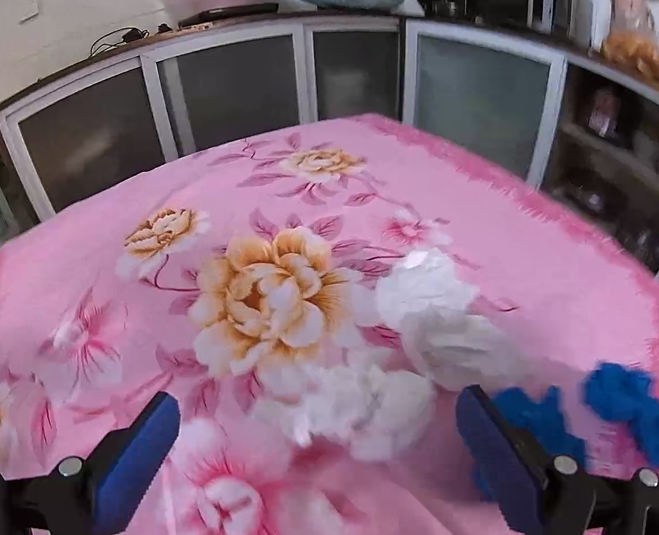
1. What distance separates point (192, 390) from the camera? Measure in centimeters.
I'd estimate 18.2 centimeters.
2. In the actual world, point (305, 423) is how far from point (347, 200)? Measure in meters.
That's roughly 0.238 meters.
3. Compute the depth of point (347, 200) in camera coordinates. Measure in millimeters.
About 334 millimeters from the camera.
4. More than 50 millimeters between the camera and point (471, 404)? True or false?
true
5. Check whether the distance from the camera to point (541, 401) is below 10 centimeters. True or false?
false
